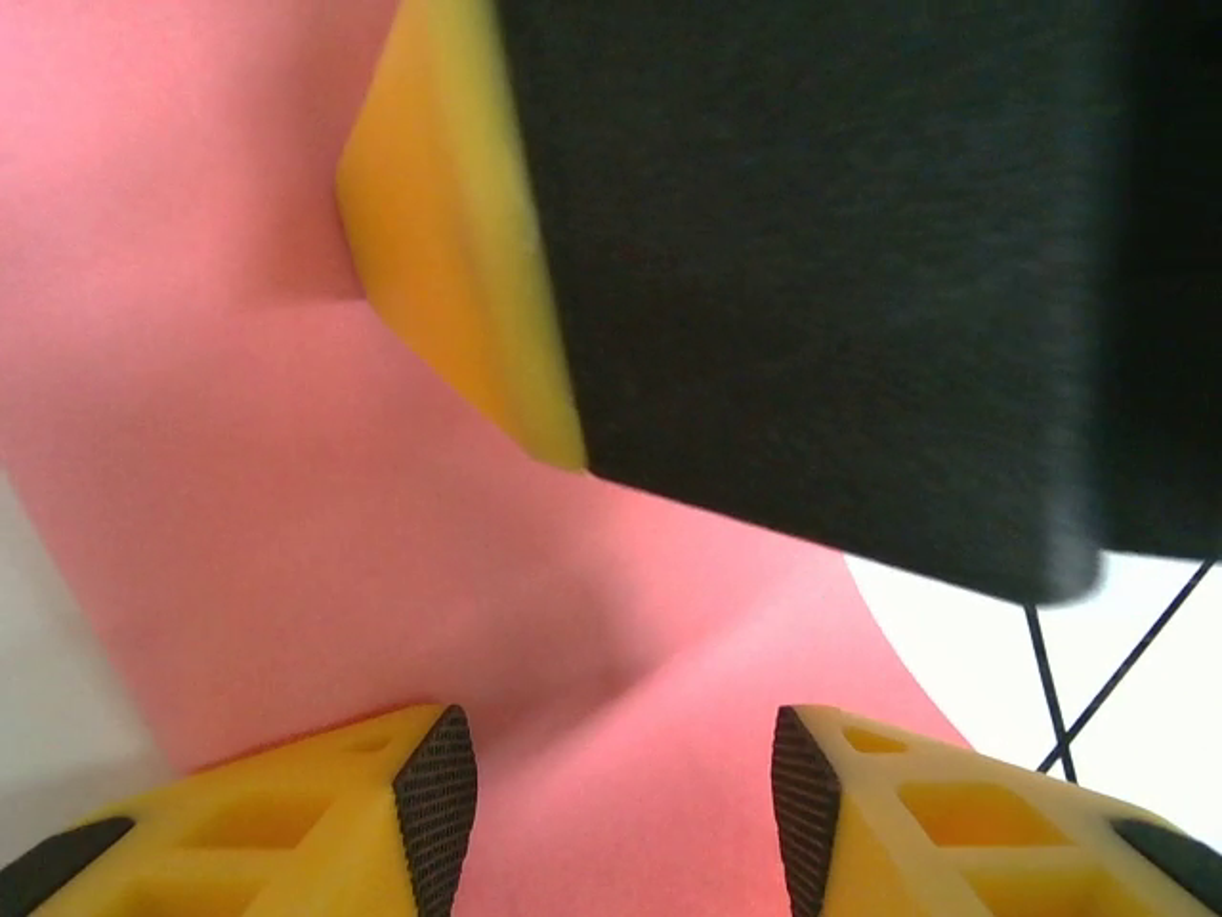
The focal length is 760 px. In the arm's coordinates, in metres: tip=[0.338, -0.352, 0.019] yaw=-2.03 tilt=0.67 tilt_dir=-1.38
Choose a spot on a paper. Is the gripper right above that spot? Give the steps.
Paper: pixel (346, 537)
Going straight down, the gripper lands at: (579, 711)
Offset right in the picture ≈ -0.030 m
Offset up in the picture ≈ 0.027 m
Picture right, in the arm's axes = (cos(yaw), sin(yaw)) = (cos(-2.03), sin(-2.03)) = (-0.443, -0.896)
Picture up, in the arm's axes = (-sin(yaw), cos(yaw)) = (0.896, -0.443)
Move = offset right × picture right + offset up × picture up = -0.030 × (-0.443, -0.896) + 0.027 × (0.896, -0.443) = (0.037, 0.015) m
Goal = tip + move = (0.338, -0.352) + (0.037, 0.015) = (0.375, -0.337) m
Distance to move = √(0.037² + 0.015²) = 0.040 m
Lined up (within 0.02 m)? 0.040 ≥ 0.02, so no
